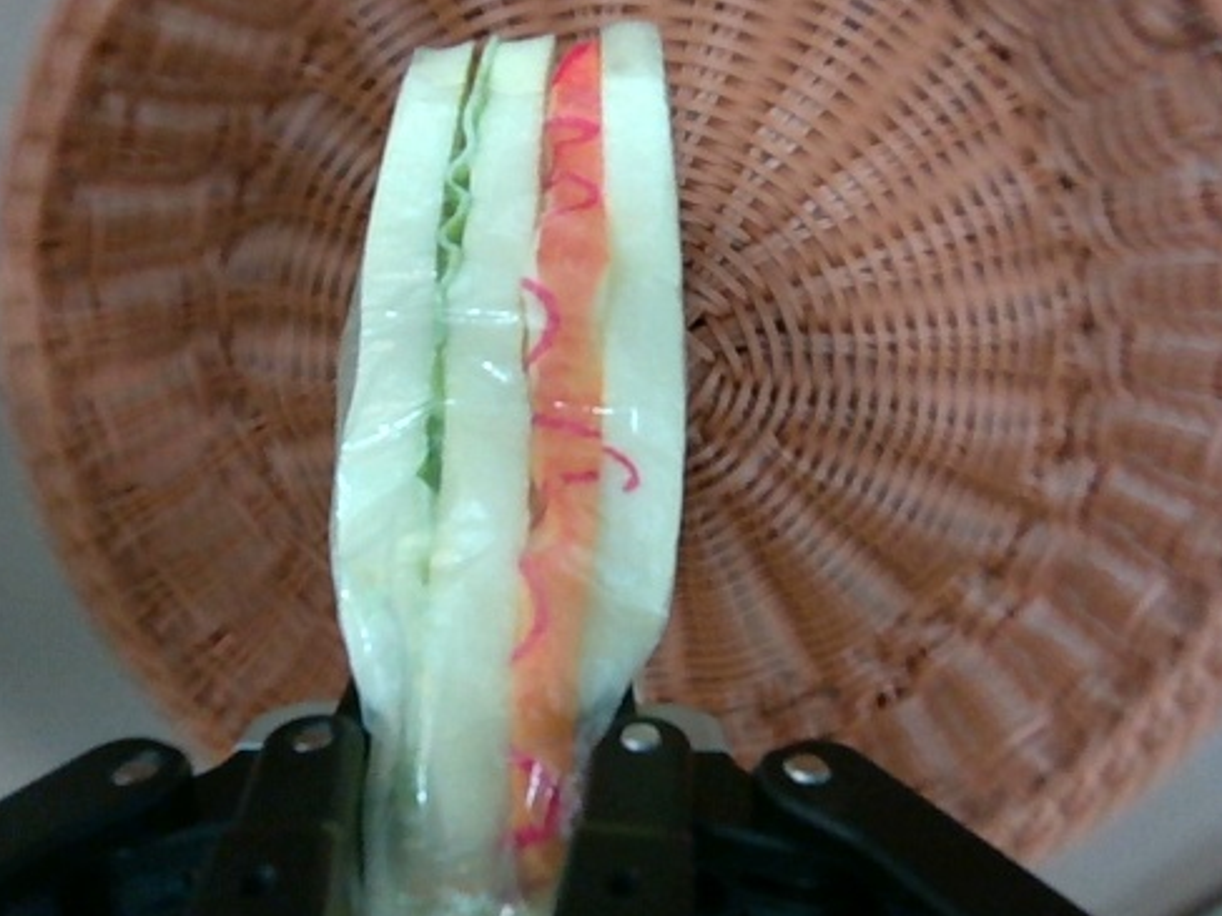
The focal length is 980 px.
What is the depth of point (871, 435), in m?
0.250
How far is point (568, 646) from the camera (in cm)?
12.9
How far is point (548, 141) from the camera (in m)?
0.154
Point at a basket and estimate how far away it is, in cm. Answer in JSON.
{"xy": [974, 314], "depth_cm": 23.7}
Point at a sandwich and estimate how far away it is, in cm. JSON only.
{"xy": [513, 465], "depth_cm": 13.5}
